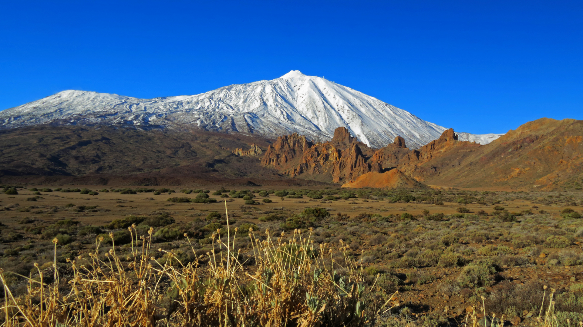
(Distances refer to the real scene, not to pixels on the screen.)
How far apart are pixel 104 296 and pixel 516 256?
898 centimetres

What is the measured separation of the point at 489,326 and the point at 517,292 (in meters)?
1.28

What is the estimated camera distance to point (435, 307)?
493cm

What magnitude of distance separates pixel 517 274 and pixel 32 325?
778 cm

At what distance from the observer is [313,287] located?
2.22 meters

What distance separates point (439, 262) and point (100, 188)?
6834 centimetres

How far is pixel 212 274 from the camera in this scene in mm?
2723

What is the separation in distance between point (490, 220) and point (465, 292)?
1371 cm

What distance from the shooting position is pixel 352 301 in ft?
7.34

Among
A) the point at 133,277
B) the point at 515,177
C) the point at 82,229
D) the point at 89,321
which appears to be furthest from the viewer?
the point at 515,177

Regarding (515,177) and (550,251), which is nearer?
(550,251)

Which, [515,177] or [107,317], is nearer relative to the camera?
[107,317]

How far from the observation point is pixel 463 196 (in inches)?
1626

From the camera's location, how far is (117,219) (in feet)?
55.3

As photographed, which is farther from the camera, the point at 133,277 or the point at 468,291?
the point at 133,277

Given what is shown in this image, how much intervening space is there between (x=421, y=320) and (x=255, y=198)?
3795cm

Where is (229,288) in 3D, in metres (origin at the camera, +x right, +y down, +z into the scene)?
(-0.40, 0.81, 1.91)

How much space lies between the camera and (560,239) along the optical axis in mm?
8922

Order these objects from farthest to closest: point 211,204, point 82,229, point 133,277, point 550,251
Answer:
point 211,204 > point 82,229 > point 550,251 > point 133,277

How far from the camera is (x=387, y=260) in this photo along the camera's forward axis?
8.13m

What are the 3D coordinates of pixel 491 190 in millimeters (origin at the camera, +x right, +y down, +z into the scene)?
(36623, 4963, 53938)

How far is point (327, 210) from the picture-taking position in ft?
82.4

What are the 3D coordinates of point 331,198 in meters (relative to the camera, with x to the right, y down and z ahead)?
(5.58, 4.89, 41.56)
